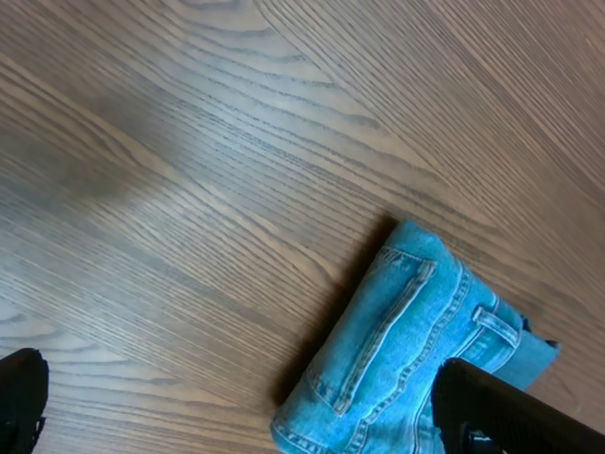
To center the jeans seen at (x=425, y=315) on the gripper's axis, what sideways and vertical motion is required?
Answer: You'd move 15.2 centimetres right and 14.4 centimetres down.
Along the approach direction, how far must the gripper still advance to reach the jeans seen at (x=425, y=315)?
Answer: 20.4 centimetres.
